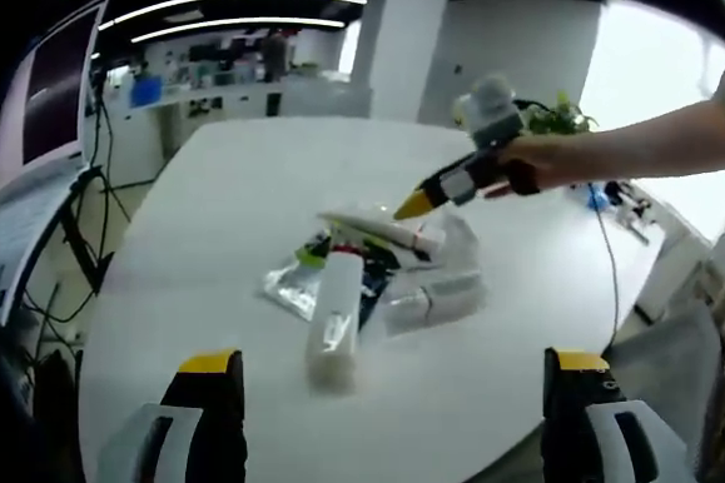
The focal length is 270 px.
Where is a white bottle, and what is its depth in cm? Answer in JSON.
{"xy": [336, 318], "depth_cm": 20.4}
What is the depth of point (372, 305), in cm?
27.2
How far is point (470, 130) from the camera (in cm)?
26.6
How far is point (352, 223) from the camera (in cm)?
37.5
